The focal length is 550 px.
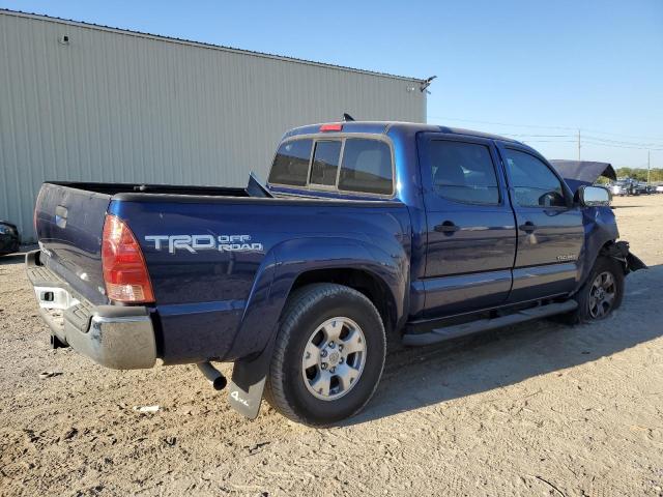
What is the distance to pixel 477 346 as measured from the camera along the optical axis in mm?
4992

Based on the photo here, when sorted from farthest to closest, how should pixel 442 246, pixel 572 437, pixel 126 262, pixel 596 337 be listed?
pixel 596 337, pixel 442 246, pixel 572 437, pixel 126 262

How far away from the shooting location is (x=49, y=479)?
277 centimetres

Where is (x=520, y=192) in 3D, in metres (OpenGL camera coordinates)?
(1.65, 0.49, -4.81)

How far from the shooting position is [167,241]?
2.72 meters

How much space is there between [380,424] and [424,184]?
66.1 inches

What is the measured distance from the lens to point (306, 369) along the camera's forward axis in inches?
130

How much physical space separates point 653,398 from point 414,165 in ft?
7.75

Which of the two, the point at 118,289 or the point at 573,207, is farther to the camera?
the point at 573,207

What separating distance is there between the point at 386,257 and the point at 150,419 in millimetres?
1809

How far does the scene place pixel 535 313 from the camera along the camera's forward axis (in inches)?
192

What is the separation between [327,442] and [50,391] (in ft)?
6.68

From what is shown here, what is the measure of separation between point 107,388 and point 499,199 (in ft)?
11.0

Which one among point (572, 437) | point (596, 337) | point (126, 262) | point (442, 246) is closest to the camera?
point (126, 262)

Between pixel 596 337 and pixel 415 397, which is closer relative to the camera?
pixel 415 397

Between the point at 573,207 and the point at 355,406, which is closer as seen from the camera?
the point at 355,406

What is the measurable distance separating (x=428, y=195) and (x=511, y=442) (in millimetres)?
1727

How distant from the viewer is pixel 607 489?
2.78 m

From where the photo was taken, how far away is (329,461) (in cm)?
300

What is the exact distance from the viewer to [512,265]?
4598 mm

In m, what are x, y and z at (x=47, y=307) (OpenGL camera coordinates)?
(-1.78, -0.37, -3.46)

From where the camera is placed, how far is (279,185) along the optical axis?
5.23 meters

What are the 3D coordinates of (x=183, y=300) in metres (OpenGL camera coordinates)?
(-0.75, -0.27, -2.82)
